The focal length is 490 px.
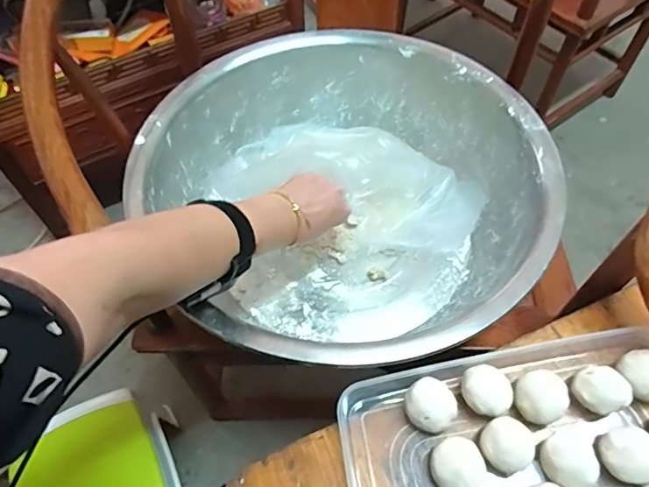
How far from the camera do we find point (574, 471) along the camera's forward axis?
15.39 inches

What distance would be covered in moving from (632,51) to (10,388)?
1545mm

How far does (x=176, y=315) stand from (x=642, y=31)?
133.8 centimetres

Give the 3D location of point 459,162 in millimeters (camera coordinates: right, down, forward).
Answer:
(201, -121, 734)

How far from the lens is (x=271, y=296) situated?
2.113 feet

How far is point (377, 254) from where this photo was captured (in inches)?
26.76

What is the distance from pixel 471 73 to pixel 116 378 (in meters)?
0.853

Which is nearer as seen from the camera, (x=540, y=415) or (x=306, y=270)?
(x=540, y=415)

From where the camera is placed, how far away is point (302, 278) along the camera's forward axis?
2.164 ft

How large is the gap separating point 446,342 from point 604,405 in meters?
0.139

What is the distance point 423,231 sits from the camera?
1.991ft

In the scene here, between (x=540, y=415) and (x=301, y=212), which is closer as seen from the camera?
(x=540, y=415)

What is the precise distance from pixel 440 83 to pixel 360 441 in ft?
1.644

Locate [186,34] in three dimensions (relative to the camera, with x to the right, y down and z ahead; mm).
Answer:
(-253, -385, 907)

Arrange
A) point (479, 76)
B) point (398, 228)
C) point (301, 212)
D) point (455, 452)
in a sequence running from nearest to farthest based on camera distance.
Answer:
point (455, 452) → point (301, 212) → point (398, 228) → point (479, 76)

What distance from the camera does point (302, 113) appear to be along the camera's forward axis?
782 mm

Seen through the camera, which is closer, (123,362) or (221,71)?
(221,71)

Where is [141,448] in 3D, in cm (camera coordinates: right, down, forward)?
(-27.2, 30.5, 72.9)

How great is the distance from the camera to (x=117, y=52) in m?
0.982

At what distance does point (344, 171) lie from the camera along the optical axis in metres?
0.558

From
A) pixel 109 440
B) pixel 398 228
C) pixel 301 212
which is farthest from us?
pixel 109 440

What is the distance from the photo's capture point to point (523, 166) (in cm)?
61.6

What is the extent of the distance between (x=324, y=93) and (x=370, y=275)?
0.306 meters
